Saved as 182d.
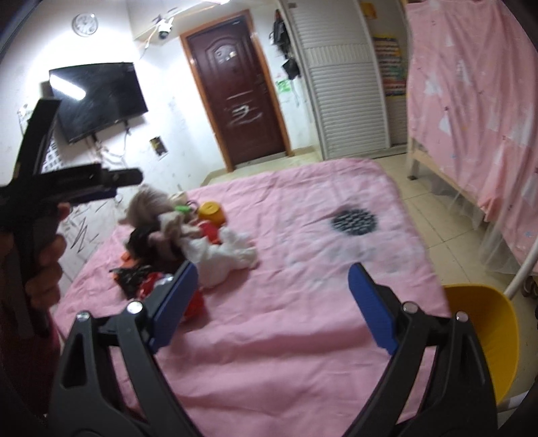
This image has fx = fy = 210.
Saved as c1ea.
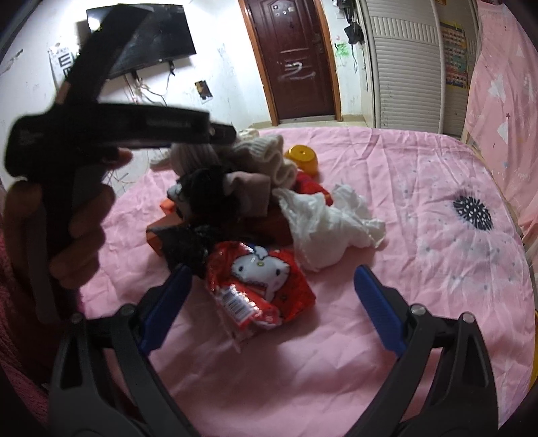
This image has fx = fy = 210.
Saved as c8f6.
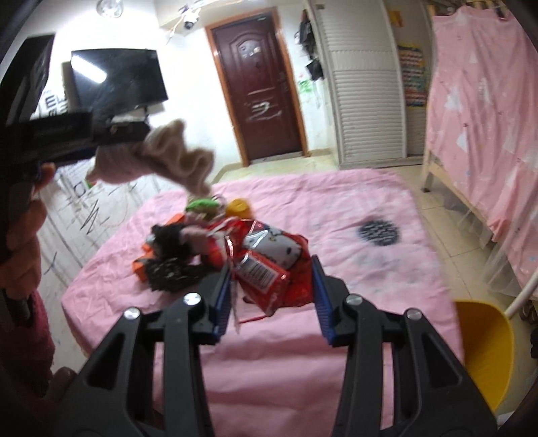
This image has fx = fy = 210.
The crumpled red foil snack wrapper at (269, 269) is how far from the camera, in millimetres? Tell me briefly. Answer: Roughly 99 mm from the viewpoint.
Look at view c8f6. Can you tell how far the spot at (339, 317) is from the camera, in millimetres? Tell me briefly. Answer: Around 71 mm.
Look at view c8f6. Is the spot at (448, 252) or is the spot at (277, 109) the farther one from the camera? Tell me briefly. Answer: The farther one is the spot at (277, 109).
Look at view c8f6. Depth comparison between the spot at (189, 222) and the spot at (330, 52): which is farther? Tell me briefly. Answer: It's the spot at (330, 52).
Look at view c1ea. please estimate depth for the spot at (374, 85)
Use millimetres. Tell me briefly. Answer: Looks like 1417 mm.
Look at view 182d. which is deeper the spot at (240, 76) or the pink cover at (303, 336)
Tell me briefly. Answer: I'd go with the spot at (240, 76).
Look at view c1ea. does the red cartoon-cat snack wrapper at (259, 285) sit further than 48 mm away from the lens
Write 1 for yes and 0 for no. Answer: 1
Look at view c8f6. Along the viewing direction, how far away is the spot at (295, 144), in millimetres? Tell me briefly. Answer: Approximately 2618 mm.
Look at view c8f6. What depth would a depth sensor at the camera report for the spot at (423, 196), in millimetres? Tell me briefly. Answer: Depth: 1392 mm.
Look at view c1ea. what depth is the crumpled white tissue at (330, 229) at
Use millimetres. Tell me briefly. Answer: The depth is 127 mm.
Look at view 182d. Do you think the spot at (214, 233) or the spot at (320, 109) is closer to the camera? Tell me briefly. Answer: The spot at (214, 233) is closest.
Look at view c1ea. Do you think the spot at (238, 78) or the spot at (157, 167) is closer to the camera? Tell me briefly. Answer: The spot at (157, 167) is in front.
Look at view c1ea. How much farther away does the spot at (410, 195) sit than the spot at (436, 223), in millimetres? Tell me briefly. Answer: About 32 mm further away.
